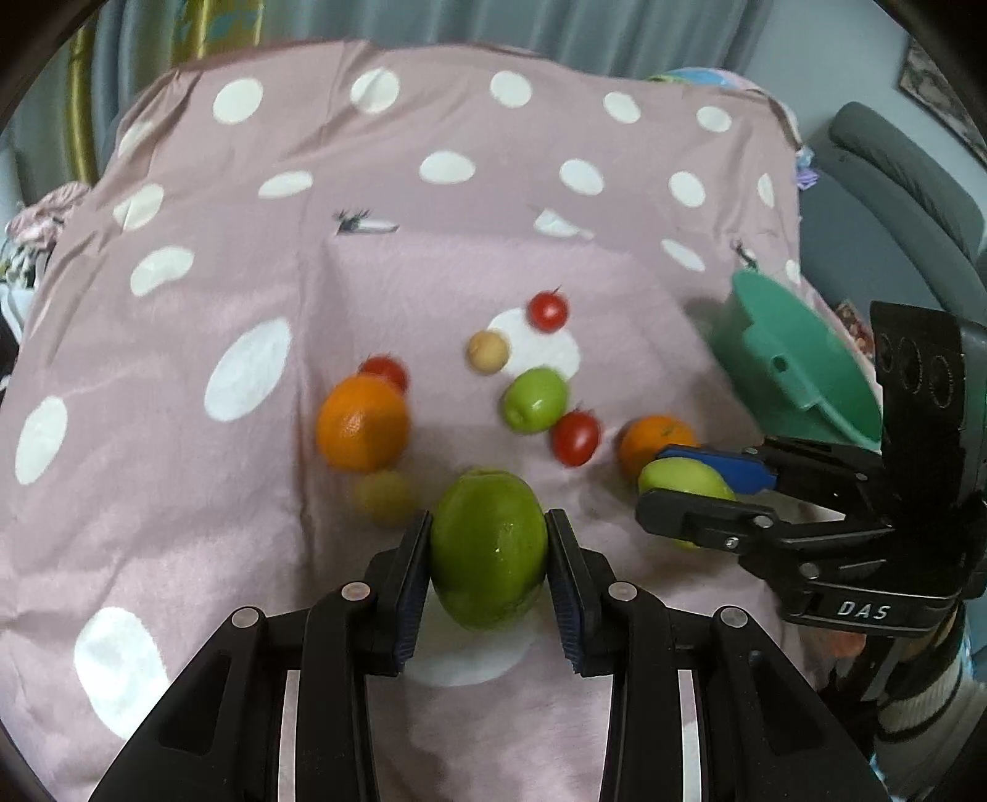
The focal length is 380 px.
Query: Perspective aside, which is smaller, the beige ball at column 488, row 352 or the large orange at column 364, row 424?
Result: the beige ball
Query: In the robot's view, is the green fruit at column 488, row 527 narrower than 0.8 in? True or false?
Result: false
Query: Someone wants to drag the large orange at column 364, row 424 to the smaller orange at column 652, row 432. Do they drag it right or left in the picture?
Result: right
